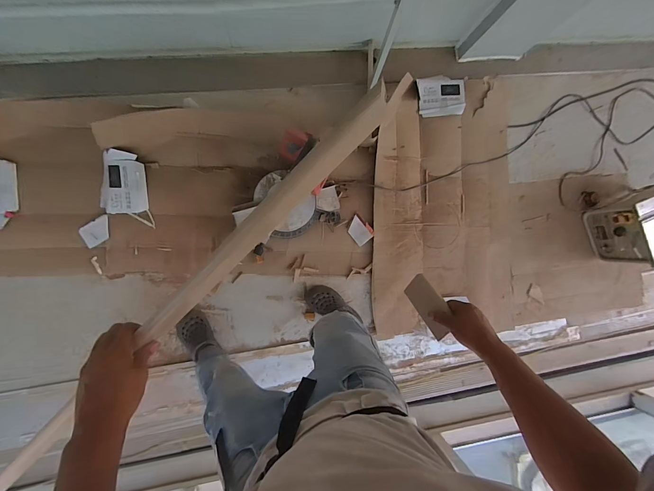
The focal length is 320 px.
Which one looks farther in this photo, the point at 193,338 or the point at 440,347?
the point at 440,347

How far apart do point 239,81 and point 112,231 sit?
0.788m

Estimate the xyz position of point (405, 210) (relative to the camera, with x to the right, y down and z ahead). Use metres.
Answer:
(0.345, -0.153, 1.409)

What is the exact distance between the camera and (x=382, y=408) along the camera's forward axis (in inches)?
20.12

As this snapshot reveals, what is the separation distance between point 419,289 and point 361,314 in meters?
0.758

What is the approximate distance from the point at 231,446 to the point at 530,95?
1.757 m

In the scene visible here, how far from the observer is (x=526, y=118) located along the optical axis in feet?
4.874

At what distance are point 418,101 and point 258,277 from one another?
39.81 inches

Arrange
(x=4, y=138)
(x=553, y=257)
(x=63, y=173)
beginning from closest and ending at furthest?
(x=4, y=138) < (x=63, y=173) < (x=553, y=257)

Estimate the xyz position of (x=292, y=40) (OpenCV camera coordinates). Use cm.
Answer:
(-13.9, -82.9, 129.6)

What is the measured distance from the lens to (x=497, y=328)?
57.49 inches

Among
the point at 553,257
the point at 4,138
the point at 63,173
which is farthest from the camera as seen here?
the point at 553,257

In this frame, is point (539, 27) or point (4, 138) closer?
point (4, 138)

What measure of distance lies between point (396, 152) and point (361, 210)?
287mm

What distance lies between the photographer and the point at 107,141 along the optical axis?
44.65 inches

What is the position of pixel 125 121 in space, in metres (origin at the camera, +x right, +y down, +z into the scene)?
(-0.716, -0.442, 1.140)

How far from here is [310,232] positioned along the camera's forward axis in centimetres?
134.8

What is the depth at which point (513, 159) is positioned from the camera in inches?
57.02

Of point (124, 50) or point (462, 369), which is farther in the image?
point (462, 369)

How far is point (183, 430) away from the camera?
127.1 centimetres

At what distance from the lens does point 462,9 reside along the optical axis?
4.217 ft

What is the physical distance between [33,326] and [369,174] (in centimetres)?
157.1

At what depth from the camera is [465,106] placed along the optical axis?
138.7 centimetres
